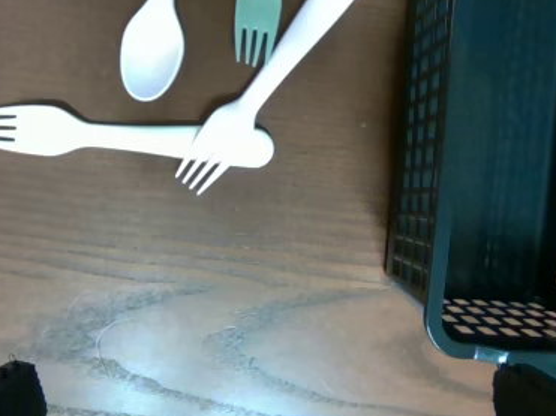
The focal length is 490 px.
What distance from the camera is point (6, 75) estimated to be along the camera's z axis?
0.258m

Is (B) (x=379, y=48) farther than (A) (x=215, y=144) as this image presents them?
Yes

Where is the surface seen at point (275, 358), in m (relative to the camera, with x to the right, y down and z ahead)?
(-0.002, 0.090, 0.290)

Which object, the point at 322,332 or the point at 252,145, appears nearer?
the point at 252,145

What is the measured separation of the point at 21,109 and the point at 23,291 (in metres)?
0.099

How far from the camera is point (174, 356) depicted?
0.918 ft

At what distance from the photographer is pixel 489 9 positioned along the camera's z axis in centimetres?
30.2

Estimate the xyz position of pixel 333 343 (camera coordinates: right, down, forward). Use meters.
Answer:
(0.034, 0.083, 0.296)

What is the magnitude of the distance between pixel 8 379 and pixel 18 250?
0.204 metres

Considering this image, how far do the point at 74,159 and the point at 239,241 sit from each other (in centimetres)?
10.3

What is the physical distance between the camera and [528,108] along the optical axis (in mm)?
308

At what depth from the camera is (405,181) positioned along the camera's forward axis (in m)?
0.275

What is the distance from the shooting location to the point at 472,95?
0.990 ft

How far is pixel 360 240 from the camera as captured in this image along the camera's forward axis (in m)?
0.296

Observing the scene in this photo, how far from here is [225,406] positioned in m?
0.286

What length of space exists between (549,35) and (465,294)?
170 mm

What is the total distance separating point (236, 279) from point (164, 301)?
1.70 inches

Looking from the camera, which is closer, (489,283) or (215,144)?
(215,144)

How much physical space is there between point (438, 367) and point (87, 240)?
22.7 cm

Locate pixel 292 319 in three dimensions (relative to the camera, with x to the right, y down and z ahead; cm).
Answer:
(0.9, 6.7, 29.1)

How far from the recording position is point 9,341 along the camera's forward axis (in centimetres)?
26.4
